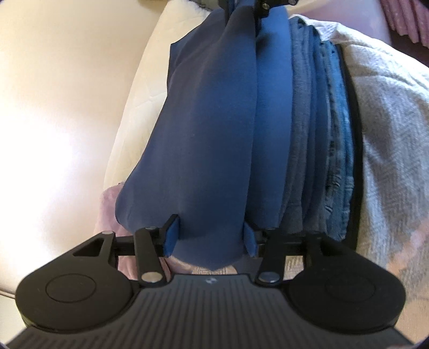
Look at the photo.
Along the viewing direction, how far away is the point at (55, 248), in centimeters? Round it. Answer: ~92 centimeters
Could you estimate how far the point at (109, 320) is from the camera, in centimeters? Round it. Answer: ~4 centimeters
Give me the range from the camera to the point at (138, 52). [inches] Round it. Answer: ~23 inches
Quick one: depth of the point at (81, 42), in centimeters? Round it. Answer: ~49 centimeters
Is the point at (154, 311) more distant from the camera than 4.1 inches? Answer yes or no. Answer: no
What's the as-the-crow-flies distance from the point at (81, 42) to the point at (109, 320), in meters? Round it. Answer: ~0.81 meters
